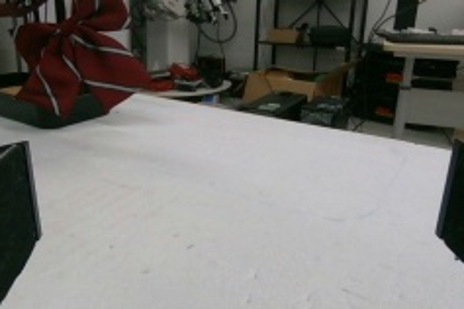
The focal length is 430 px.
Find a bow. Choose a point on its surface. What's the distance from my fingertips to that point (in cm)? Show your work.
Where the fingertips would meet: pixel (225, 164), depth ≈ 11.2 cm
Bow: pixel (77, 59), depth ≈ 44.7 cm
Forward = object depth - fingertip depth = 44.7 - 11.2 = 33.5 cm
Right of the fingertips ≈ -12.9 cm
Down from the fingertips ≈ -9.1 cm
Total distance = sqrt(forward^2 + right^2 + down^2) = sqrt(33.5^2 + (-12.9)^2 + (-9.1)^2) = 37.0 cm
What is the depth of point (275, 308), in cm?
19.9
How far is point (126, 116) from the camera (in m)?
0.51
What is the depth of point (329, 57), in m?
3.20
